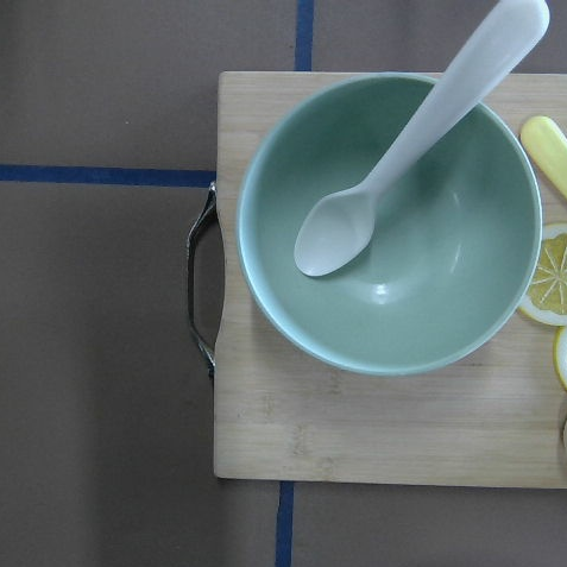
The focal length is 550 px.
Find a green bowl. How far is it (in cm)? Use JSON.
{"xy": [440, 278], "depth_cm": 28.7}
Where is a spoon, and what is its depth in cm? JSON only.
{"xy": [336, 228], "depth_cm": 28.4}
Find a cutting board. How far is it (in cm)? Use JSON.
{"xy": [479, 421], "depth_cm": 32.3}
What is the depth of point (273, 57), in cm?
33.0
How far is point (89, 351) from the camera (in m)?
0.342
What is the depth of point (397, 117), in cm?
26.7
